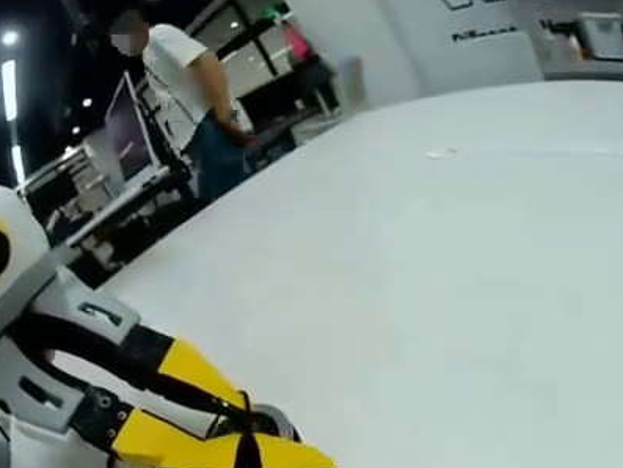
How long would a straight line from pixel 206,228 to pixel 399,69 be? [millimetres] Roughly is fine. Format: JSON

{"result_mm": 1844}

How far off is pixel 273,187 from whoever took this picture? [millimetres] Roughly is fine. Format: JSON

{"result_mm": 588}

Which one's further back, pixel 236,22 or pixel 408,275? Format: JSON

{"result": "pixel 236,22"}

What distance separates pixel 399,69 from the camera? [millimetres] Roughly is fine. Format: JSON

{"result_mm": 1865}

